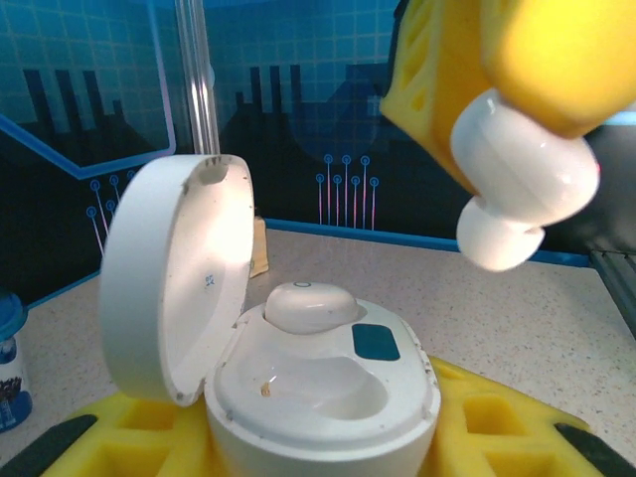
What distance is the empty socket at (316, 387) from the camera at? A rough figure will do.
~6 cm.

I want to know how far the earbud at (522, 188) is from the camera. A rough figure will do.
~5 cm.

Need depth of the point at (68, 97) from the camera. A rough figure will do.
~56 cm.

